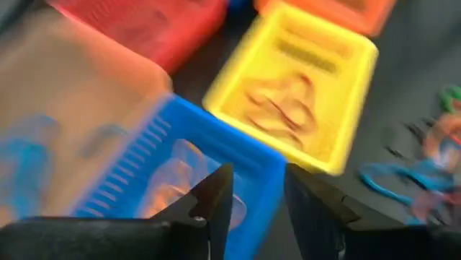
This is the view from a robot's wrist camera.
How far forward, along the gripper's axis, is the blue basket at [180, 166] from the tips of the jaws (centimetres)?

9.7 cm

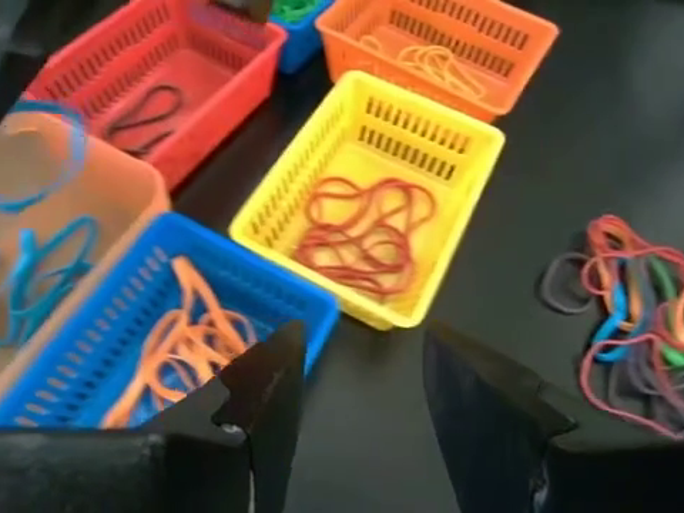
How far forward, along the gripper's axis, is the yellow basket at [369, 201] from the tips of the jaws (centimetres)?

22.7 cm

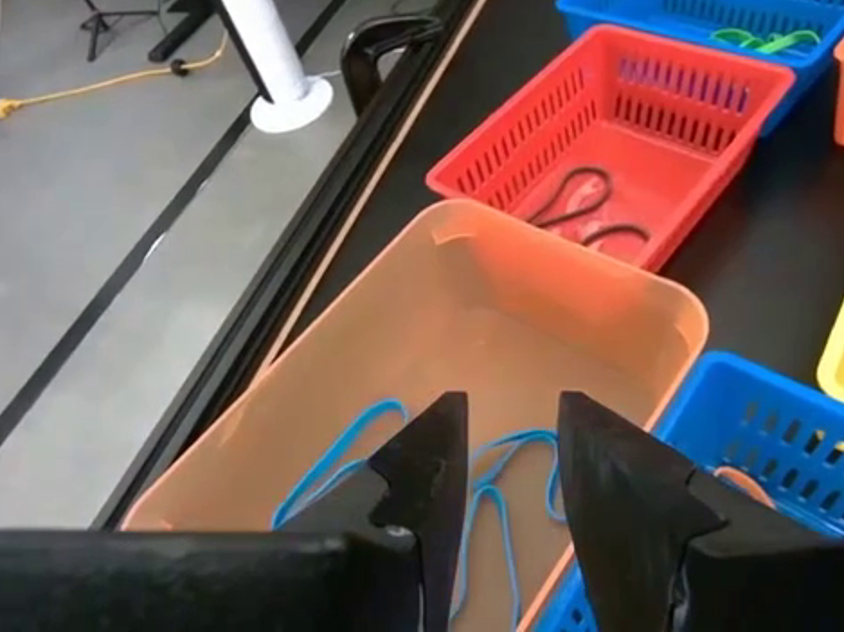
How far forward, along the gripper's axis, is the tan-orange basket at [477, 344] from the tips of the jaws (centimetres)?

16.2 cm

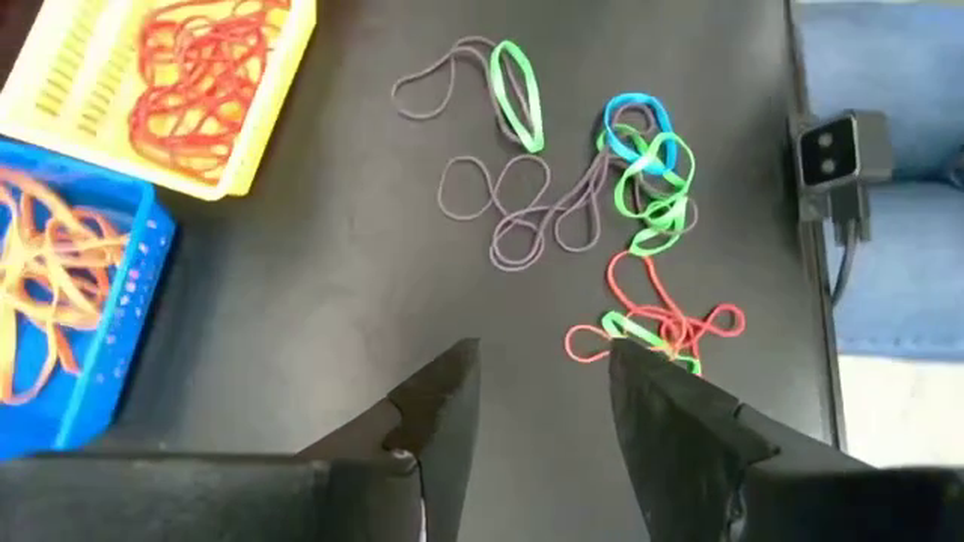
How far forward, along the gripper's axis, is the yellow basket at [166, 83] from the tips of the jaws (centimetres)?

21.8 cm

